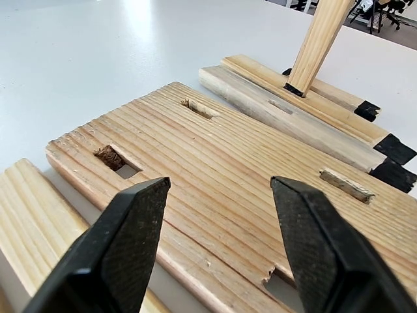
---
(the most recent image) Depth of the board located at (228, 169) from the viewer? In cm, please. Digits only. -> 15.0
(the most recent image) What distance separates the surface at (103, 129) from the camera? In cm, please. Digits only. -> 16.5
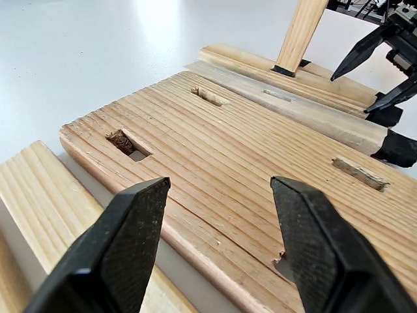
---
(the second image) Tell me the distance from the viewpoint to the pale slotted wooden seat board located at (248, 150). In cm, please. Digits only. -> 15.7
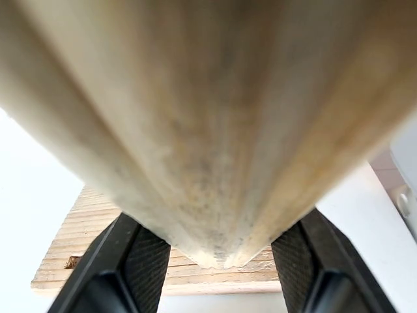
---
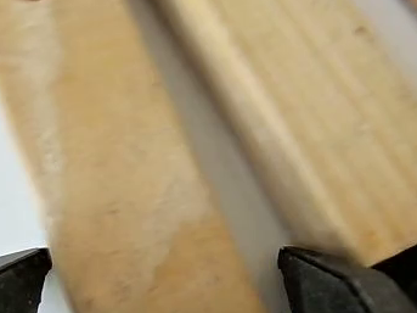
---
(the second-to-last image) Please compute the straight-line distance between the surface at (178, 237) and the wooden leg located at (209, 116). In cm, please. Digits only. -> 4.9
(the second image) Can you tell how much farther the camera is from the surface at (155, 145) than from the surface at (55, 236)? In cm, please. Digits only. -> 4.1
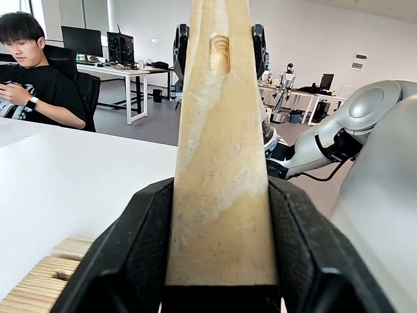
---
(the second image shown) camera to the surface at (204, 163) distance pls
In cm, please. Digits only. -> 14.3
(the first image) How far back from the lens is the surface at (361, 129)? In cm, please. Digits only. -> 22.2
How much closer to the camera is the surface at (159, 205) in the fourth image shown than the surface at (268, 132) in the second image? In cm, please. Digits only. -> 9.0
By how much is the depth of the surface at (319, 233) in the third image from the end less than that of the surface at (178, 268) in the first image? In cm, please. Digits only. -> 4.4
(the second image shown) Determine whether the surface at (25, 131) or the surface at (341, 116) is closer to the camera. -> surface at (25, 131)
